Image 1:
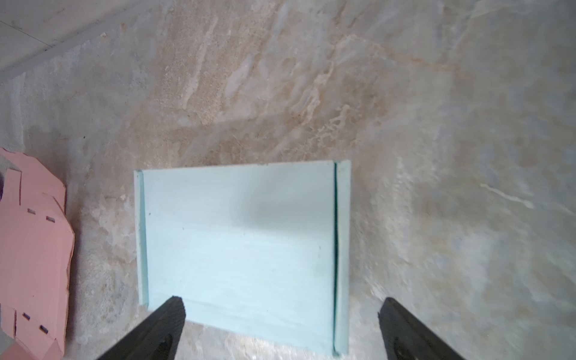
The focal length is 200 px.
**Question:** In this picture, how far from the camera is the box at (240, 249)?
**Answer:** approx. 13.5 centimeters

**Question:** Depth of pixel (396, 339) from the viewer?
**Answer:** approx. 7.9 centimeters

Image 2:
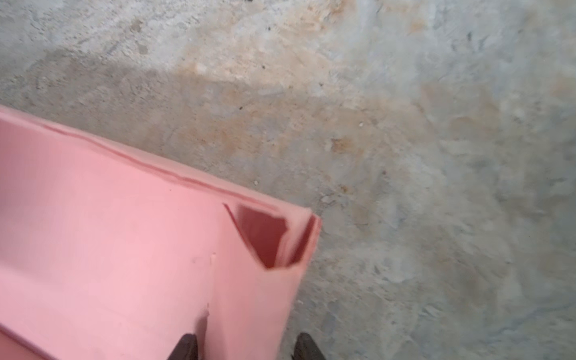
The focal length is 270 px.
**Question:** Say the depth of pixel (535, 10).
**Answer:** approx. 13.8 centimeters

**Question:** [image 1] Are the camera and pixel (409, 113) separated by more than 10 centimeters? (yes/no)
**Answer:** yes

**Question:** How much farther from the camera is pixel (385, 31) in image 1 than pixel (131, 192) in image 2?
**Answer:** 3.4 centimeters

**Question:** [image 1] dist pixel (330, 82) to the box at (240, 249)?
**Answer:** approx. 12.9 centimeters

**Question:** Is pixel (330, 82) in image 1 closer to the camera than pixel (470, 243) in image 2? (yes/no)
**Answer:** no

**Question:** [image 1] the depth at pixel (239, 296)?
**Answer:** approx. 13.8 centimeters

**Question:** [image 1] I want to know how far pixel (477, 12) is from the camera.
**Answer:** approx. 12.0 centimeters

